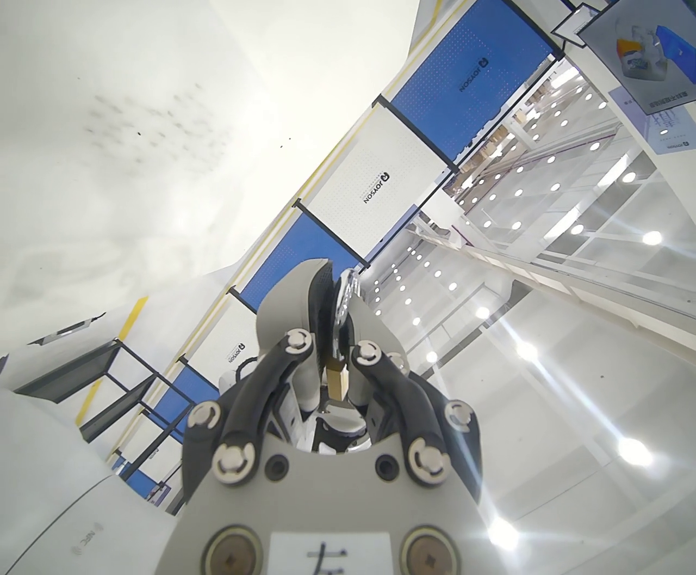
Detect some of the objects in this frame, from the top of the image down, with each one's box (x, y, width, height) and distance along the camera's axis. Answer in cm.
blue partition panel: [392, 0, 159, 160], 247.4 cm
white partition panel: [309, 106, 137, 150], 288.3 cm
blue partition panel: [241, 213, 117, 97], 336.8 cm
white partition panel: [189, 296, 70, 90], 425.3 cm
ceiling light: [517, 341, 21, 21], 671.6 cm
blue partition panel: [149, 366, 71, 68], 429.9 cm

